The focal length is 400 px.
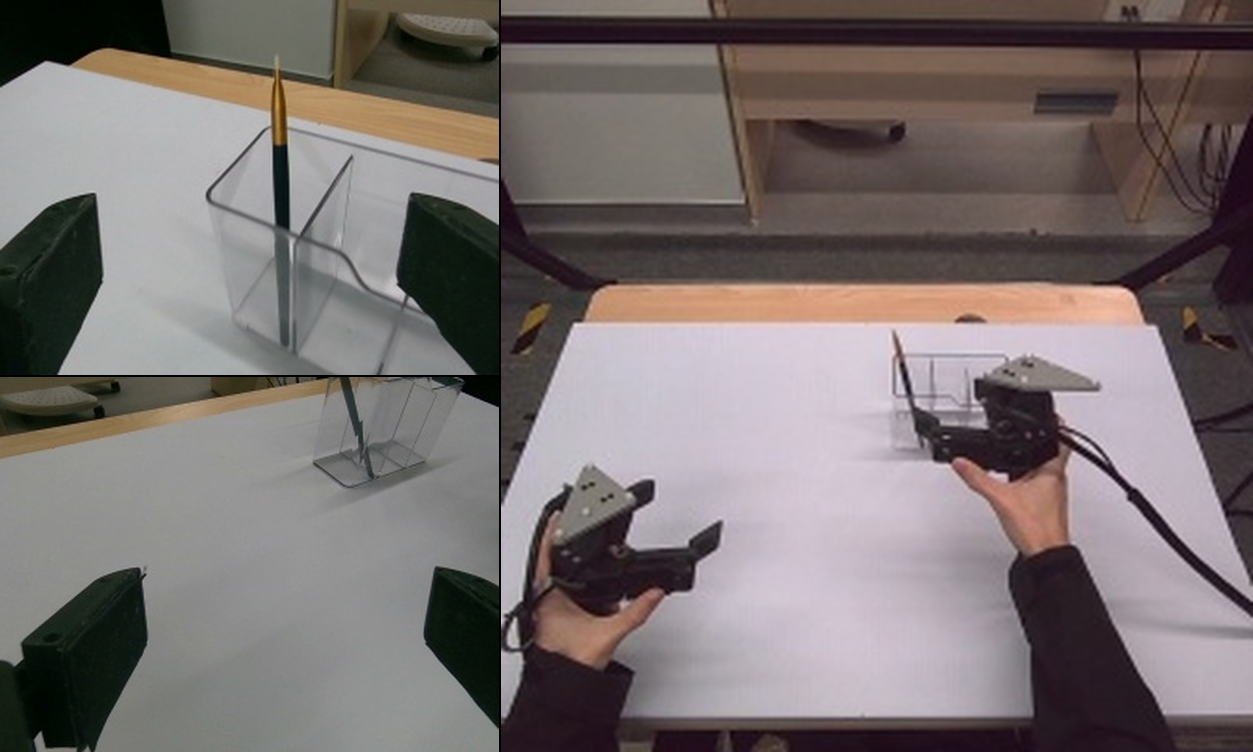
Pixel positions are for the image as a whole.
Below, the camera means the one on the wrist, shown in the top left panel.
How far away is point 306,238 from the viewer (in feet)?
0.492

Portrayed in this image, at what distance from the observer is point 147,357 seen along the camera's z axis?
0.724 ft

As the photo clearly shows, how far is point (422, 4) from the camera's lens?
123.4 centimetres

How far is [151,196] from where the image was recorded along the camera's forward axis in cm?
32.1

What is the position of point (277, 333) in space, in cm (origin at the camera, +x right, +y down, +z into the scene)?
(1.4, 7.6, 21.1)

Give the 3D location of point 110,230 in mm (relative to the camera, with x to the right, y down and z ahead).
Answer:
(-105, 33, 295)

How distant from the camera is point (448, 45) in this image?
1.733 metres

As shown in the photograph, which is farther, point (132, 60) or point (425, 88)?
point (425, 88)

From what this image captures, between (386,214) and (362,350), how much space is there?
2.47 inches

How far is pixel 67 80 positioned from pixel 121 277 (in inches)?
13.04

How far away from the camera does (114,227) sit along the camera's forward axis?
29.7 cm

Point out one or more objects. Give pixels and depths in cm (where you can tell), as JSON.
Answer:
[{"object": "black-handled paintbrush", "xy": [279, 182]}, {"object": "organizer", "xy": [372, 241], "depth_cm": 21.2}]

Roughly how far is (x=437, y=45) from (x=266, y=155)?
1.815 m

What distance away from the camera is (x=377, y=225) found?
204 mm

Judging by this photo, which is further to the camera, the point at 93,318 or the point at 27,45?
the point at 27,45

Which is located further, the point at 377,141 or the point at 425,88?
the point at 425,88

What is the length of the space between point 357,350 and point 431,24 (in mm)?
1768

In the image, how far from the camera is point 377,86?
61.28 inches
